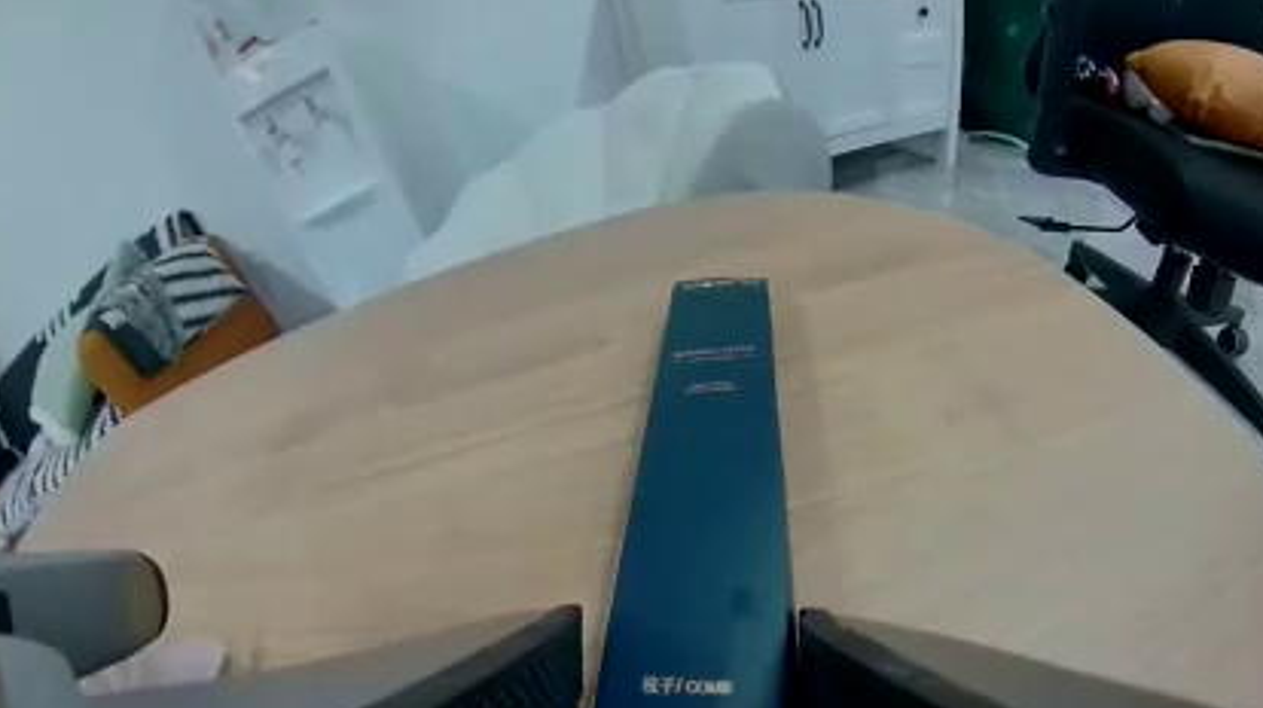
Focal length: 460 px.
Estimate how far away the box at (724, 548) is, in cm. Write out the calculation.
True size ≈ 3.9 cm
Endpoints: (620, 545), (788, 551)
Size in the image = √((788 - 620)² + (551 - 545)²) = 168 px
Depth = focal length · true size / size in the image = 460 · 3.9 / 168 = 10.7 cm
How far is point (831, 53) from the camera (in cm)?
100.5
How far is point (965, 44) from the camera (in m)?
1.301
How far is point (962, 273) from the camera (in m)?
0.199
